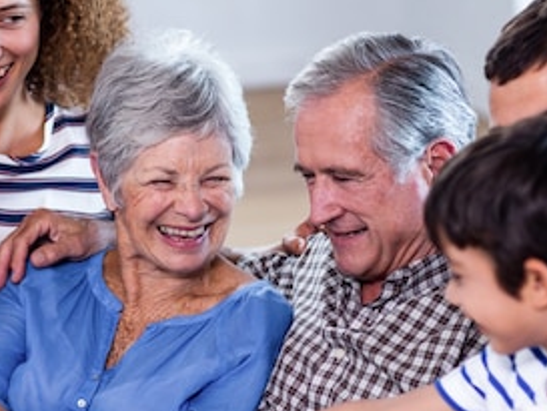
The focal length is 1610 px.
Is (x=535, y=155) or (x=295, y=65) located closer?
(x=535, y=155)

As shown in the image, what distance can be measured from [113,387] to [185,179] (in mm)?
291

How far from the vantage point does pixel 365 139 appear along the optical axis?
6.66 feet

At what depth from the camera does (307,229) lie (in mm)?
2316

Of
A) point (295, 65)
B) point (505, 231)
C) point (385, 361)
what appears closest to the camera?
point (505, 231)

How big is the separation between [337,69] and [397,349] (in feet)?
1.20

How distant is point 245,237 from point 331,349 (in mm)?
2795

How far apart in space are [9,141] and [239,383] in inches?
27.8

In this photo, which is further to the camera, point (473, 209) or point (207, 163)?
point (207, 163)

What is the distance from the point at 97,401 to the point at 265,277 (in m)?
0.35

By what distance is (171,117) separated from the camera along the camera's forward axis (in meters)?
2.11

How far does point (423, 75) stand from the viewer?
2.07 metres

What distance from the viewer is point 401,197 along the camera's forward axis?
2.04 m

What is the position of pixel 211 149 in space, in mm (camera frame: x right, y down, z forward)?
(-82, -74, 2119)

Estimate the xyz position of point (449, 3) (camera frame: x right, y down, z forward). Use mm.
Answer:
(684, -786, 6350)

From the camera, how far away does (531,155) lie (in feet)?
4.94

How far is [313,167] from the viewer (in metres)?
2.07

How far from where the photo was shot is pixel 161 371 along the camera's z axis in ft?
6.91

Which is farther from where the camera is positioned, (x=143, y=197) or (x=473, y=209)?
(x=143, y=197)

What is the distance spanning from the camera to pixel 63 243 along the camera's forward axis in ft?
7.48

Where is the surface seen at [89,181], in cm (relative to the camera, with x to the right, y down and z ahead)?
(-29, -4, 255)

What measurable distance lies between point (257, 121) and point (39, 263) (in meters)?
3.98

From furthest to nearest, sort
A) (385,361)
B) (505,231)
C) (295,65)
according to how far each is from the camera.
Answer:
(295,65) > (385,361) > (505,231)
